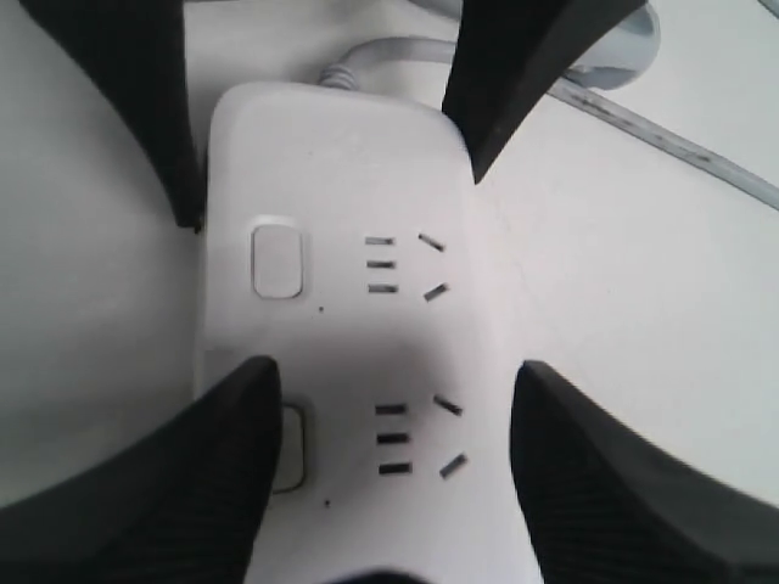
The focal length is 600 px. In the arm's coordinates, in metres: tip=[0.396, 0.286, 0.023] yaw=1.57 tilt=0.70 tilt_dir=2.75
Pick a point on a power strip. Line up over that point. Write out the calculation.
Power strip: pixel (353, 172)
Spot straight below the gripper: (369, 437)
Gap right in the image ≈ -0.005 m
Gap up in the image ≈ 0.067 m
Image right, in the arm's axes = (cos(yaw), sin(yaw)) = (cos(1.57), sin(1.57)) = (0.001, 1.000)
Image up, in the arm's axes = (-sin(yaw), cos(yaw)) = (-1.000, 0.001)
Move = gap right × image right + gap up × image up = -0.005 × (0.001, 1.000) + 0.067 × (-1.000, 0.001) = (-0.067, -0.005) m
Goal = tip + move = (0.396, 0.286) + (-0.067, -0.005) = (0.329, 0.281) m
Distance to move = √((-0.067)² + (-0.005)²) = 0.067 m
Already lined up (within 0.02 m)? 0.067 ≥ 0.02, so no
